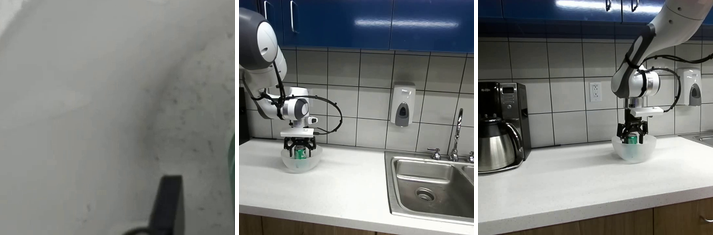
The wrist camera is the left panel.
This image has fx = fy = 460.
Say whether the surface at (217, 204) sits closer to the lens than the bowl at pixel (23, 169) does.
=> no
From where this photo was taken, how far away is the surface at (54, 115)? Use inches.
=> Estimated at 6.2 inches.
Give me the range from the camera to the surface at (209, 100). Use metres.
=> 0.204 metres or so.
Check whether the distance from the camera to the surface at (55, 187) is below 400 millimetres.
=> yes
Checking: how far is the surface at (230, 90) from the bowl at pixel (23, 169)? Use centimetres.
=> The distance is about 9.8 centimetres.
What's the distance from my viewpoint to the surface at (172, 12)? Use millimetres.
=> It's about 183 millimetres away.
